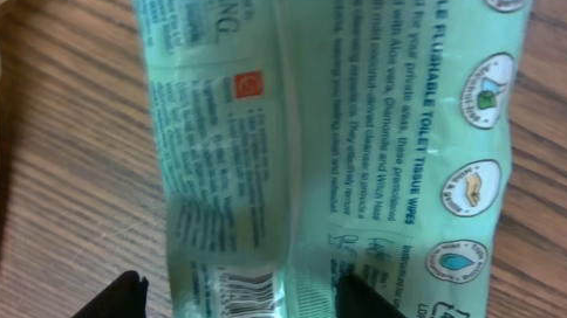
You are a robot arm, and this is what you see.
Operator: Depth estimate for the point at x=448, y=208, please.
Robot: Around 0.077 metres.
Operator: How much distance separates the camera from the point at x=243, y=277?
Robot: 0.088 metres, roughly.
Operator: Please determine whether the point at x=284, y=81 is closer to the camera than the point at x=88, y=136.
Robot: yep
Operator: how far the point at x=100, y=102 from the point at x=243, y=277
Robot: I get 0.060 metres.
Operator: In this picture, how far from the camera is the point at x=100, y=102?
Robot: 0.100 metres from the camera.
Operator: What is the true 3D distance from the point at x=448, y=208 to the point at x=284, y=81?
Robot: It's about 0.040 metres.
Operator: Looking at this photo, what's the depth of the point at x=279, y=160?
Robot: Depth: 0.078 metres.
